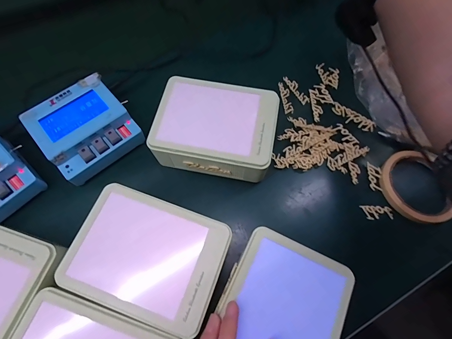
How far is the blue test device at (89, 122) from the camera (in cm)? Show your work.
Edges: (44, 154), (120, 102)
Actual size ~ 11.3 cm
Size in pixels = sqrt((120 - 44)**2 + (154 - 102)**2) = 92 px
Focal length ~ 260 px
Depth = focal length * actual size / size in pixels = 260 * 11.3 / 92 = 31.9 cm
